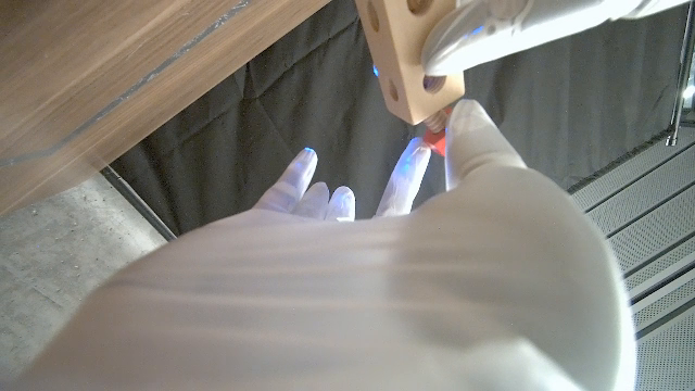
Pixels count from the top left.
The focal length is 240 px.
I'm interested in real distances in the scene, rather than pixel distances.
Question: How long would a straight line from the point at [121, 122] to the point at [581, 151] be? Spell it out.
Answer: One hundred eighteen centimetres

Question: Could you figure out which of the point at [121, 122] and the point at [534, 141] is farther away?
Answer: The point at [534, 141]

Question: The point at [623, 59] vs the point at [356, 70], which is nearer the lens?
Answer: The point at [356, 70]

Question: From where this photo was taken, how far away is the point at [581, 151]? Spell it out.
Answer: Seventy-nine centimetres

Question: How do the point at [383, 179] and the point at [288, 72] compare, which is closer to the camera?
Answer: The point at [288, 72]

